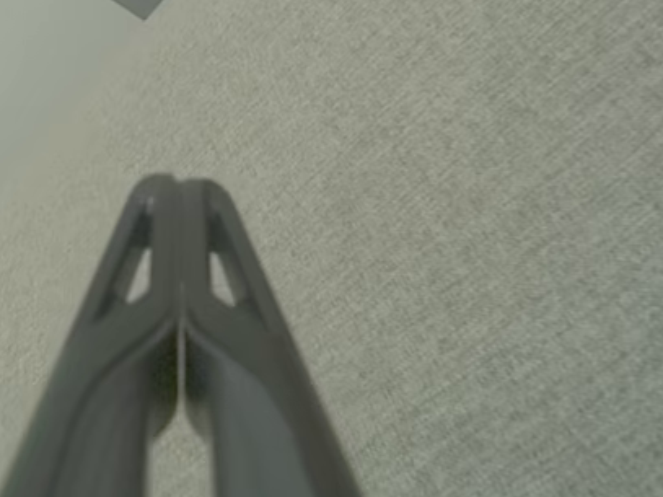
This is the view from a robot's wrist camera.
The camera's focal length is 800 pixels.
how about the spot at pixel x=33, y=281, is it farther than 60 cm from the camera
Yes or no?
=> No.
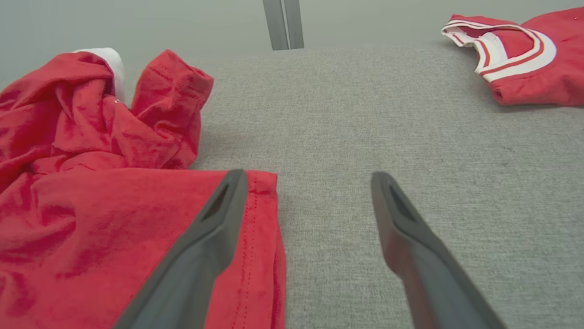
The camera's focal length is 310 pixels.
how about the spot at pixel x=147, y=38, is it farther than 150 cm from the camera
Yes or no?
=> No.
